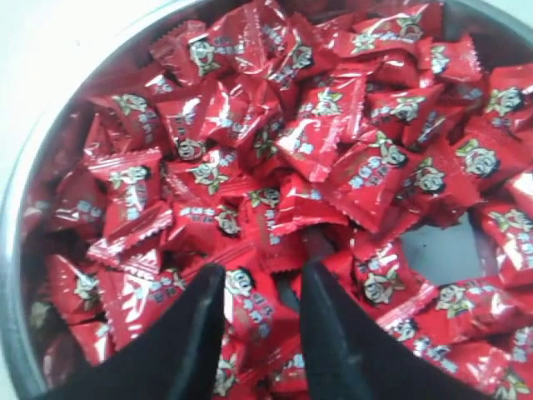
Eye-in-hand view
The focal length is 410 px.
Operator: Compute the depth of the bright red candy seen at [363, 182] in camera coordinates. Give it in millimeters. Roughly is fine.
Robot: approx. 157 millimeters
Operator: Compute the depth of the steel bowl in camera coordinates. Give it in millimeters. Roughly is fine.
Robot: approx. 174 millimeters
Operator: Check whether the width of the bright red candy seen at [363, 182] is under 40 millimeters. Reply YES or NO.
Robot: YES
